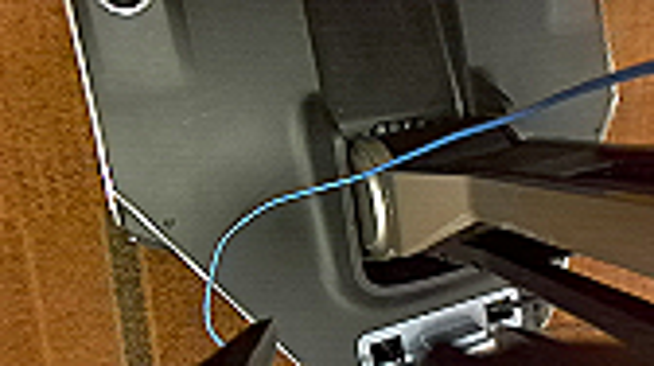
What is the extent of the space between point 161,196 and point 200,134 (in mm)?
73

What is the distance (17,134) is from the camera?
561mm

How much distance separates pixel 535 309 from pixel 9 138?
0.816m

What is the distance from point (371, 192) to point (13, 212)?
0.613 m

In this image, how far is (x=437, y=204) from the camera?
0.252 meters

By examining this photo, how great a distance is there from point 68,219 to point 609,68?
0.871 meters

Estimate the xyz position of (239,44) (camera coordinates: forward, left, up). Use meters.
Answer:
(0.365, 0.090, 0.144)

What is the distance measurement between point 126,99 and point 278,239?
20.3cm

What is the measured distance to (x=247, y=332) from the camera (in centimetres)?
12.0

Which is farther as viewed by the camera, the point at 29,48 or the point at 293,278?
the point at 29,48

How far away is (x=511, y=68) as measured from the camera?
0.445 metres

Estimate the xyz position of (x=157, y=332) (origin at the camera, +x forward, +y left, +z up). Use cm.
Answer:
(65.9, 31.6, -28.1)

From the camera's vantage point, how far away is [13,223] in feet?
1.899

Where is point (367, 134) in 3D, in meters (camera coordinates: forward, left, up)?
(0.421, -0.049, 0.058)

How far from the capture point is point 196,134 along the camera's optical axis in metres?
0.357

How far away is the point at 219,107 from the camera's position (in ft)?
1.185

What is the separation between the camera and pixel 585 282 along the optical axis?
0.187 metres

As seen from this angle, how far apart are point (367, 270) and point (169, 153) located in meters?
0.240

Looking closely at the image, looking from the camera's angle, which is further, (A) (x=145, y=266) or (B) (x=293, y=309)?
(A) (x=145, y=266)

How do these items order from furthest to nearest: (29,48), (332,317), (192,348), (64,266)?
1. (192,348)
2. (64,266)
3. (29,48)
4. (332,317)

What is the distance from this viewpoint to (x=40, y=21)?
1.797ft

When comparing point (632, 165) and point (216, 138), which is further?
point (216, 138)

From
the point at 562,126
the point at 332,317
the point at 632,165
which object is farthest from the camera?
the point at 562,126
